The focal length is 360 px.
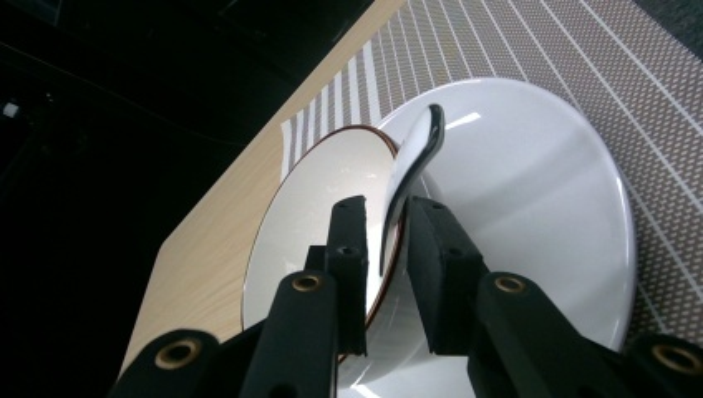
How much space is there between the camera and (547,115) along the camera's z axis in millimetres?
160

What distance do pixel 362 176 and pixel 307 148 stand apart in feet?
0.655

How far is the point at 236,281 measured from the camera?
1.231 ft

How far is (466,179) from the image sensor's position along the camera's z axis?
188 mm

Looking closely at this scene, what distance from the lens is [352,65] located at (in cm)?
36.2

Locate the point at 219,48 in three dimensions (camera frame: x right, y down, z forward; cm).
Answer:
(-51.3, -58.6, 140.4)

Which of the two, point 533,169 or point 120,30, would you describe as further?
point 120,30

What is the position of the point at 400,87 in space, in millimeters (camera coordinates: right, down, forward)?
(39, -87, 280)

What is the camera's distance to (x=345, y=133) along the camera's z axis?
17.3cm

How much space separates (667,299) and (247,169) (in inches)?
17.82

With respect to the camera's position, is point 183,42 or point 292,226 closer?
point 292,226

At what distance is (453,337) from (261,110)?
1.579 meters

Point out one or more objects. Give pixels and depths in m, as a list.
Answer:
- bowl (322, 189): 0.194 m
- plate (538, 189): 0.156 m

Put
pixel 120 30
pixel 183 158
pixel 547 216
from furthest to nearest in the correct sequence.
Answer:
pixel 183 158, pixel 120 30, pixel 547 216

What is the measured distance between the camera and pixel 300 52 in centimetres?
155.2

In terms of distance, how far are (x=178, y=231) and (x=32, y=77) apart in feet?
3.307

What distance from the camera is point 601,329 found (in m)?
0.118

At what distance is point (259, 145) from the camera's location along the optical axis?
1.626 ft
